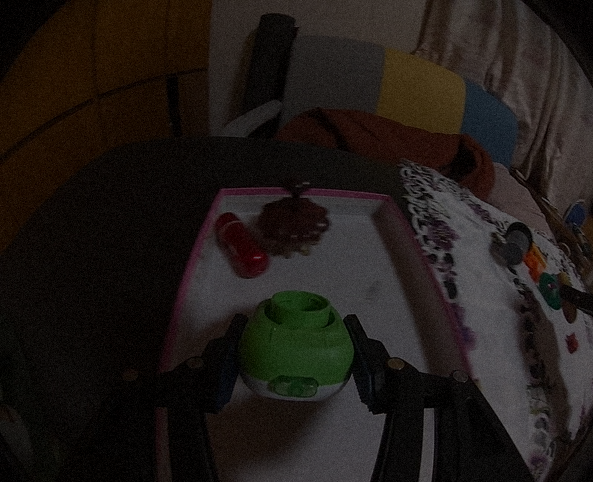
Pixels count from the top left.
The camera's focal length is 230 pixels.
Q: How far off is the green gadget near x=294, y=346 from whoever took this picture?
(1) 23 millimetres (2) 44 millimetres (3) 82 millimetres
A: (3)
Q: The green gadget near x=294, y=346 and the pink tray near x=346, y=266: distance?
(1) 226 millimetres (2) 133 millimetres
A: (2)
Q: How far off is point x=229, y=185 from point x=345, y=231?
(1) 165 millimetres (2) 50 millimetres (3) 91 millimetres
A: (1)
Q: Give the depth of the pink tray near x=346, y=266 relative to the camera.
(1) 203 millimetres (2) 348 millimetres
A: (1)
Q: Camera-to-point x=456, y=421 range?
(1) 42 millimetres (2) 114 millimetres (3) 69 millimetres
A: (1)
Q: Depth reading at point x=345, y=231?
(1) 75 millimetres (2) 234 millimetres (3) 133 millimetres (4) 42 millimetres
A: (2)
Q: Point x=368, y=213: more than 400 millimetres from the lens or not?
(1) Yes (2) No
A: (2)
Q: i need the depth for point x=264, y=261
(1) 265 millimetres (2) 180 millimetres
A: (2)
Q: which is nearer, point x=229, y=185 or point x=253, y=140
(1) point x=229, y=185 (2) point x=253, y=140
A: (1)
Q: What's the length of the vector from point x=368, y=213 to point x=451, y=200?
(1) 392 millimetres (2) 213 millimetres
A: (2)
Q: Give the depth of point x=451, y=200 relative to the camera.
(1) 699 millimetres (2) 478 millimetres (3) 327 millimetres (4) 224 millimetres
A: (3)
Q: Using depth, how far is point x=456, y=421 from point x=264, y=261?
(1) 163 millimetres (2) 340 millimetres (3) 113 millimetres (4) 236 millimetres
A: (1)
